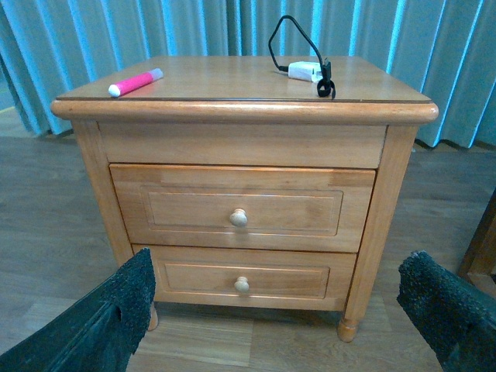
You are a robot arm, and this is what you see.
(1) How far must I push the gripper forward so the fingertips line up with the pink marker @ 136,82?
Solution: ~365 millimetres
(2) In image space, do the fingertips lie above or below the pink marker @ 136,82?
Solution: Below
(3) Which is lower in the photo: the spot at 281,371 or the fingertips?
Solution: The spot at 281,371
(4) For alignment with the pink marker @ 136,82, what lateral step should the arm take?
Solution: Left by 165 millimetres
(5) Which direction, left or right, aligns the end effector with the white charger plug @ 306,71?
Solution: Right
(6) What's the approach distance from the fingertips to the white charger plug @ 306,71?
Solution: ~407 millimetres
